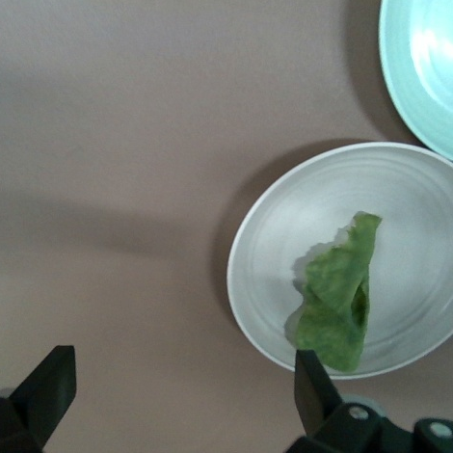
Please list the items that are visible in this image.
Two dishes, a green leaf-like item, black gripper fingers
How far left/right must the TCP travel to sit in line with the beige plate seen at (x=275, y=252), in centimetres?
6 centimetres to the right.
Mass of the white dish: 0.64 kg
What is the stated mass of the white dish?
0.64 kg
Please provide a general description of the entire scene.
A white dish holding a green, leaf-like item rests on a plain, brownish-grey surface. Part of a pale turquoise dish is visible in the upper right corner. Two black gripper fingers extend into view from the bottom of the image.
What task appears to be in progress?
Possibly picking up or placing the green item
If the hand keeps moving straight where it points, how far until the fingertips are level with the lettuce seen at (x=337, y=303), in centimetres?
11 centimetres.
